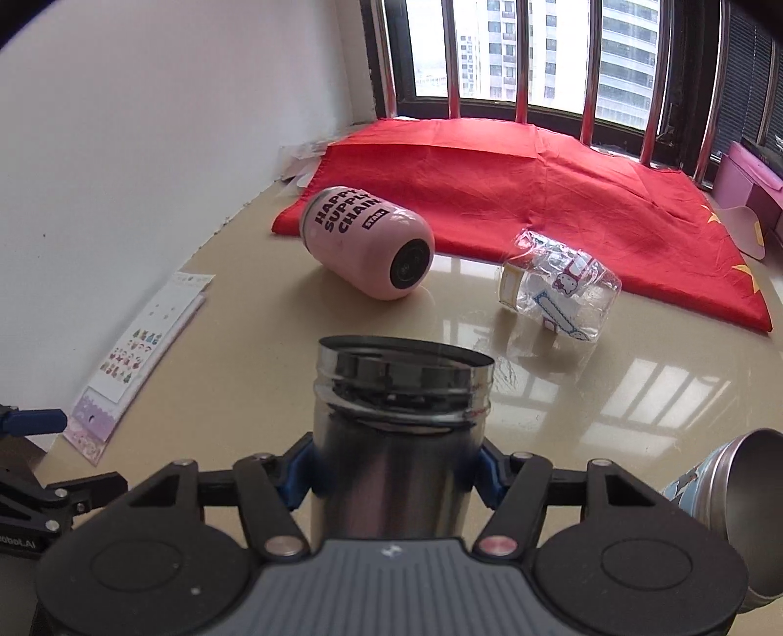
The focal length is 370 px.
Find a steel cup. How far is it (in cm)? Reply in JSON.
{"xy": [399, 431], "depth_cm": 8.9}
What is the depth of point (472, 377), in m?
0.093
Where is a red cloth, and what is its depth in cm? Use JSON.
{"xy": [514, 186], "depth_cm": 40.5}
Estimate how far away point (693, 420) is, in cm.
21.8
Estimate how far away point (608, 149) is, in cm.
56.9
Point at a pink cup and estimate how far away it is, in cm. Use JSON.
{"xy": [370, 247], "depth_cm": 27.4}
